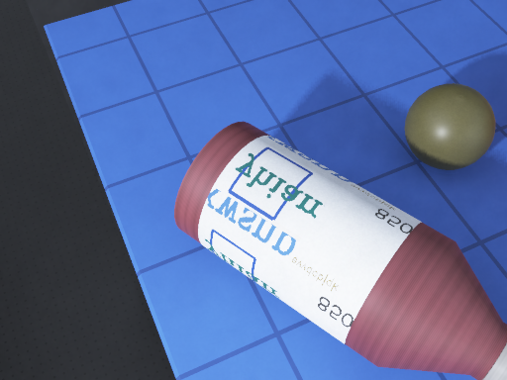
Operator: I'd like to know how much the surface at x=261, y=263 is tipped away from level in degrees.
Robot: 70
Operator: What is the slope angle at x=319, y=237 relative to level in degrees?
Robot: 25
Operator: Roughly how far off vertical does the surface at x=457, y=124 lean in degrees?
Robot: 52
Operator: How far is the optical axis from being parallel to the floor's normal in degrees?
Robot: 35
